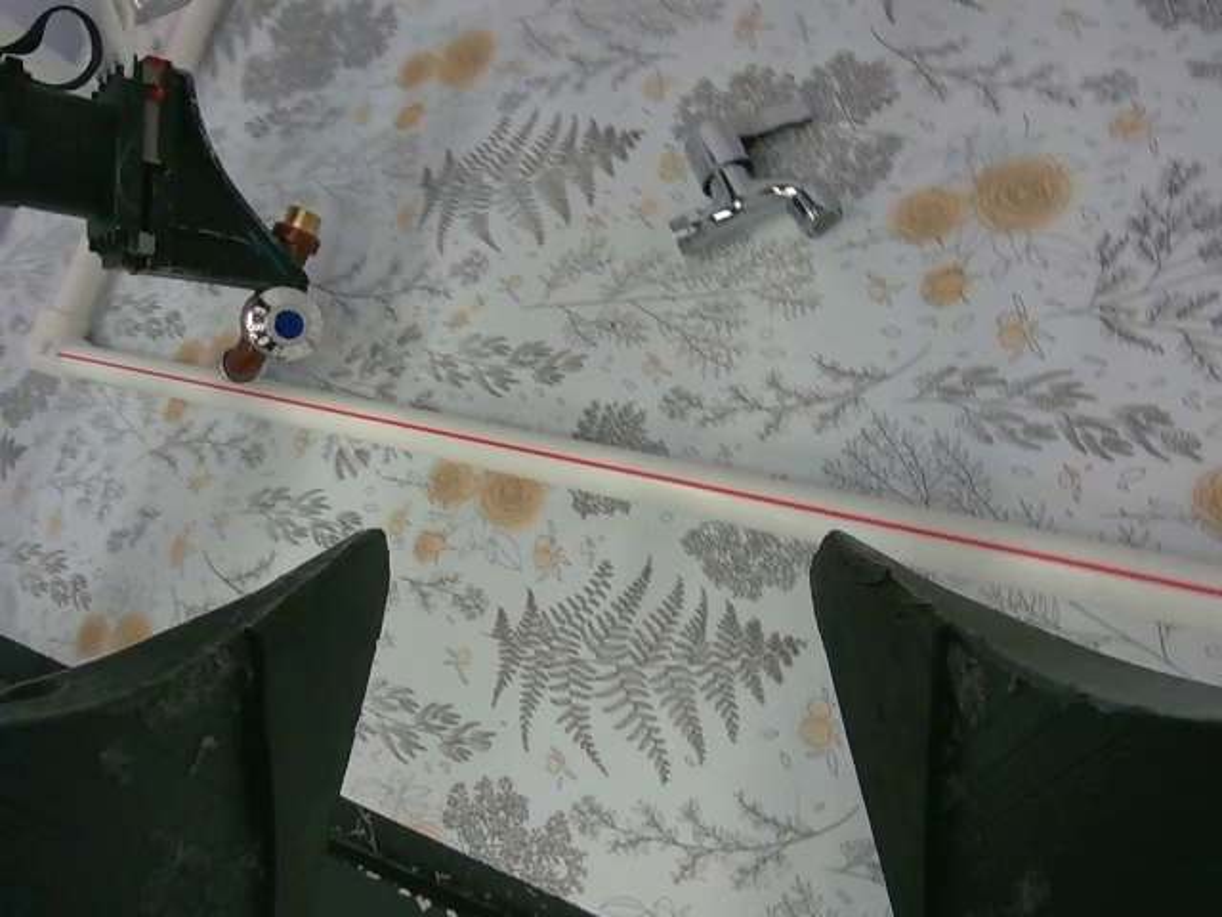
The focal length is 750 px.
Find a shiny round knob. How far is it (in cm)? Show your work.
Location: (281, 319)
Edges: (281, 289), (281, 358)
Apparent size = 358 - 289 = 69 px
Physical size ≈ 3.9 cm
Distance = focal length · physical size / apparent size = 750 · 3.9 / 69 = 42.4 cm
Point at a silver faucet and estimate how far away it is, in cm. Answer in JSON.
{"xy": [745, 195], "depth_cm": 37.4}
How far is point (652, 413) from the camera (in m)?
0.384
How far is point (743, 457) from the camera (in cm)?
35.9
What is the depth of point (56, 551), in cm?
53.5
